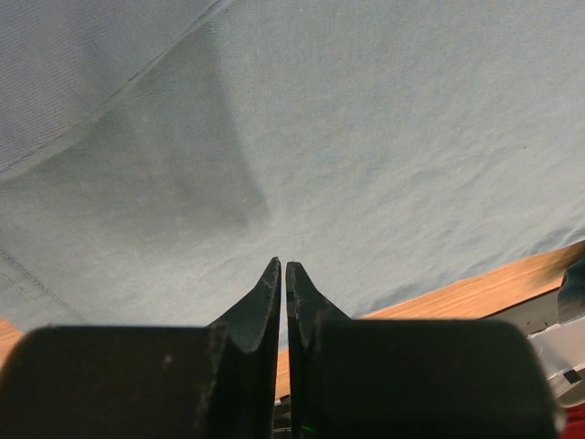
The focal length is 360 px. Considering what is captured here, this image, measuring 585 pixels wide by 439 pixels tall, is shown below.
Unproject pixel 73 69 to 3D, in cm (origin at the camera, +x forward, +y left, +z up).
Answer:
(10.1, 6.3, 4.3)

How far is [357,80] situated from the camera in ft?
0.436

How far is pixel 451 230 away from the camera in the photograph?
9.01 inches

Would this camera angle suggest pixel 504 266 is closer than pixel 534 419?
No

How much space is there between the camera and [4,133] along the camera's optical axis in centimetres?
10.7

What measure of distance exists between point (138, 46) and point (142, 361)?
100 millimetres

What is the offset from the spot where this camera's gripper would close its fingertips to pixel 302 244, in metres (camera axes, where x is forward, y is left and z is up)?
(0.040, -0.008, 0.006)

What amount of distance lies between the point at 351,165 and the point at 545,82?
9.9cm

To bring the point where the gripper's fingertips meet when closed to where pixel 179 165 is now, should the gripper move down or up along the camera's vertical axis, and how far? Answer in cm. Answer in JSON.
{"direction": "up", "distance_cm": 3.9}

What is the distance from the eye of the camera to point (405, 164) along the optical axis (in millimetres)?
172

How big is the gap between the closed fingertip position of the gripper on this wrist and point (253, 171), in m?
0.041

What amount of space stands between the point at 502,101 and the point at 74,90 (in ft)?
0.567

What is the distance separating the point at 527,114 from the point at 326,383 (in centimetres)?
19.1

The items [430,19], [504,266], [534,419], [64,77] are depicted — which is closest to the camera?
[534,419]

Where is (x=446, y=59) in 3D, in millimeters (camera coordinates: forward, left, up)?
(139, -60, 63)

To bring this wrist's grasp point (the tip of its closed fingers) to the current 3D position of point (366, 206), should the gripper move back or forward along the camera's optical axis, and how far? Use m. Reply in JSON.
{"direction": "forward", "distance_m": 0.036}

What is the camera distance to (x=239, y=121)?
12.9 cm

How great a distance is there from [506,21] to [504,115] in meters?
0.048

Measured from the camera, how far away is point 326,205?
0.573 ft

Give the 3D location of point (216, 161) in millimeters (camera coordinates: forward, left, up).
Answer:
(138, 30, 23)

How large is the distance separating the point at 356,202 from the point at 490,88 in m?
0.078

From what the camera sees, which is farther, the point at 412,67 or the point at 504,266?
the point at 504,266

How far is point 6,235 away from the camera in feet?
0.428

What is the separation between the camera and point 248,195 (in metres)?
0.154

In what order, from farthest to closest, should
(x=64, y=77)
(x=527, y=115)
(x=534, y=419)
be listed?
(x=527, y=115) → (x=64, y=77) → (x=534, y=419)

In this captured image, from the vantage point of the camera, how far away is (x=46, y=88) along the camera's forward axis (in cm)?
10.2

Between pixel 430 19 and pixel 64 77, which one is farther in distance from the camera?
pixel 430 19
